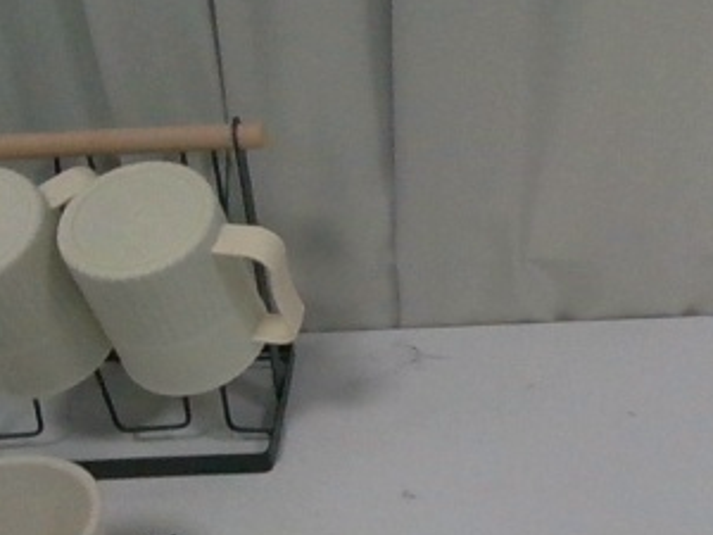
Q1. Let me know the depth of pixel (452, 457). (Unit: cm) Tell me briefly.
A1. It's roughly 52.4 cm from the lens.

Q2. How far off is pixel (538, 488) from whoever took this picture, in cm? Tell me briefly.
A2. I'd estimate 49.5 cm.

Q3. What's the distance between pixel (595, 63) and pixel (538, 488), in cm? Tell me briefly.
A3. Roughly 24.2 cm.

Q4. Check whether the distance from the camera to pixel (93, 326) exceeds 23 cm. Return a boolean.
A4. true

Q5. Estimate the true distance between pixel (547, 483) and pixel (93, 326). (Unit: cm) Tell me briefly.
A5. Roughly 25.1 cm in a straight line.

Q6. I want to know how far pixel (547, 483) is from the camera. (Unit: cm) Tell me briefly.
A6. I'd say 49.8 cm.

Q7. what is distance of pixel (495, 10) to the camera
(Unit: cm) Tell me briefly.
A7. Estimated at 51.8 cm.

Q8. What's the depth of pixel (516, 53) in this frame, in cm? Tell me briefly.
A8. The camera is 53.1 cm from pixel (516, 53).

